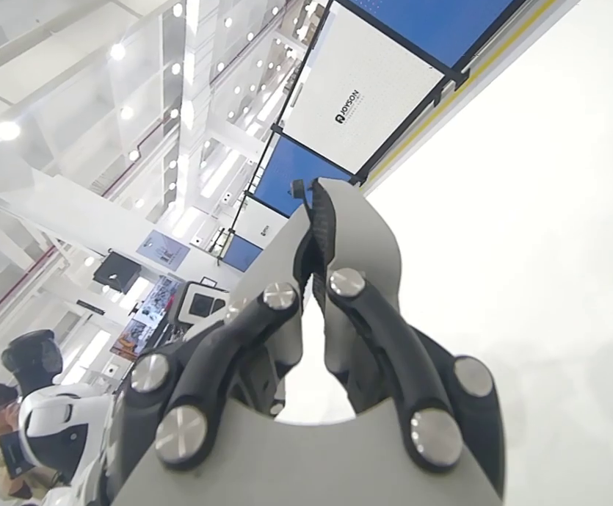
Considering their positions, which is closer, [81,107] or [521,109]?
[521,109]

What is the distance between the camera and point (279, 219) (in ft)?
14.800

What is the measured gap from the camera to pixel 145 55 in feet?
20.168

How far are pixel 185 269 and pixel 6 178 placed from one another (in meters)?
2.802

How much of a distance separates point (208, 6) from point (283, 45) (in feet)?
5.942

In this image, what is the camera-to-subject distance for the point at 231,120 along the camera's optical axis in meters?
7.171

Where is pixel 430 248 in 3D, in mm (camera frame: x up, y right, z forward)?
(7, 134, 344)

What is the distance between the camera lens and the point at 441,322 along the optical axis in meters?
0.278

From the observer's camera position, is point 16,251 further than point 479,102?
Yes

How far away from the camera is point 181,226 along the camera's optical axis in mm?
7105

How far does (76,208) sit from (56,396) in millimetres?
5027

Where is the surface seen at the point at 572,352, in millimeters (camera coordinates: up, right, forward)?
(-50, 139, 173)

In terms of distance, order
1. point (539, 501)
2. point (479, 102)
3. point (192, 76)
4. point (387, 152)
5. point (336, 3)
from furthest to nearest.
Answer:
point (192, 76)
point (387, 152)
point (336, 3)
point (479, 102)
point (539, 501)

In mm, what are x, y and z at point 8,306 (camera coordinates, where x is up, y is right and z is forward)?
(-886, -5197, 6134)

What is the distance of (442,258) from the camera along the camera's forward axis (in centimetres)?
31.7

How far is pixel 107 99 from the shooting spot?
6068mm

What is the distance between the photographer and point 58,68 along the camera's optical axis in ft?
15.515

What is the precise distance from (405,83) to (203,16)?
19.874 feet

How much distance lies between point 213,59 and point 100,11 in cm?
245.5

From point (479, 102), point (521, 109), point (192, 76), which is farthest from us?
point (192, 76)

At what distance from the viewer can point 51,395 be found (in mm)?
1433

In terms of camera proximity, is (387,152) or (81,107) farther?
(81,107)

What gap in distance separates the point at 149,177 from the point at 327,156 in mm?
5434
